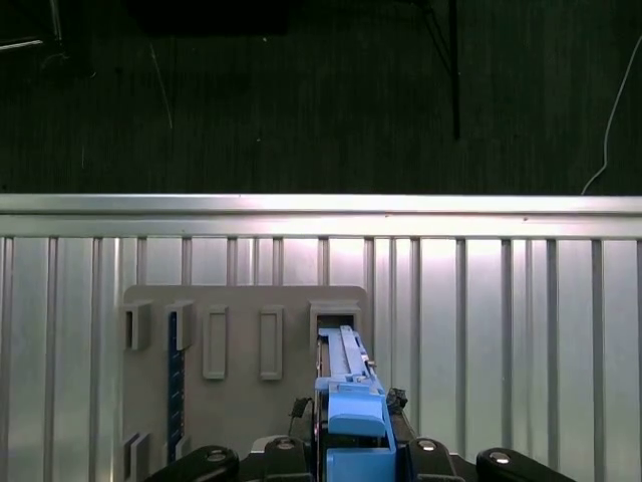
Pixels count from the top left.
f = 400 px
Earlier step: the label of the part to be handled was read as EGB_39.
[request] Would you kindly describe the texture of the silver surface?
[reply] It is ribbed, with straight parallel grooves running along it.
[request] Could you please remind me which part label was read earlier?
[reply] The part label read earlier was EGB_39.
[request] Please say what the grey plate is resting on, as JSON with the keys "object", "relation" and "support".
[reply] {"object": "grey plate", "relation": "on", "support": "silver metal surface"}
[request] Can you tell how far pixel (101, 371) is from the camera?
[reply] 34.0cm
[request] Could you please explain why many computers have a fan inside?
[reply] A fan moves air through the computer to carry heat away from its components.
[request] Which lies at the greater depth: pixel (202, 77) or the point located at (353, 416)?
[reply] pixel (202, 77)
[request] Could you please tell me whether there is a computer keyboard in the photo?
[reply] No, there is no computer keyboard in the photo.
[request] Pixel (279, 197) — depth?
[reply] 34.2cm
